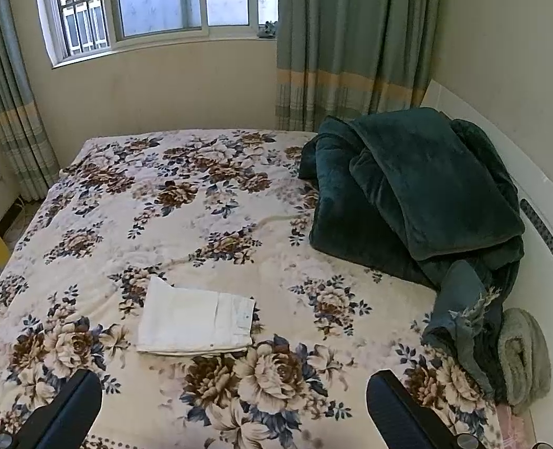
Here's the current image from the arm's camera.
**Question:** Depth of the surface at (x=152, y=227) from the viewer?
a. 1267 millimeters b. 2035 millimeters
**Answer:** a

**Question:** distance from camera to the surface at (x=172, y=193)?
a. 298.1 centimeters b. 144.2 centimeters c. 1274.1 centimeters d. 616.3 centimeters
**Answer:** b

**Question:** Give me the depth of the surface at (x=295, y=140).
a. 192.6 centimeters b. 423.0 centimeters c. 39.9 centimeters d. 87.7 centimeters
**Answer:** a

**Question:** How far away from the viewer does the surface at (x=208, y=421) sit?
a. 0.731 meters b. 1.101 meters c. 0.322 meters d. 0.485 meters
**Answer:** a

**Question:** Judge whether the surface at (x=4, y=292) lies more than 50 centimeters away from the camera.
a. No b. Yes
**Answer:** b

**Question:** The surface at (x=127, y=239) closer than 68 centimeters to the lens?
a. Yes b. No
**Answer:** b

